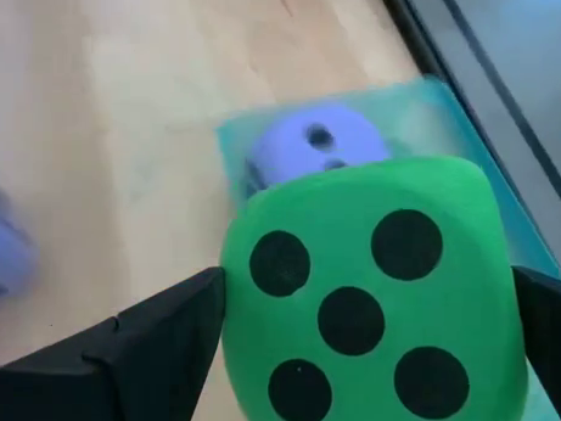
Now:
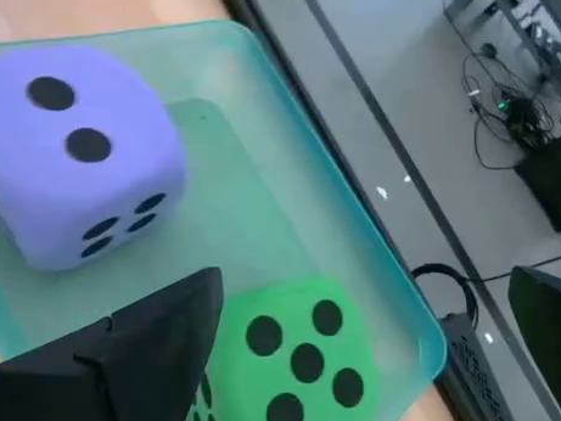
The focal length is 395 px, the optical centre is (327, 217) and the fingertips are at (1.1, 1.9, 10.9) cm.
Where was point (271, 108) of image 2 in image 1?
[457, 144]
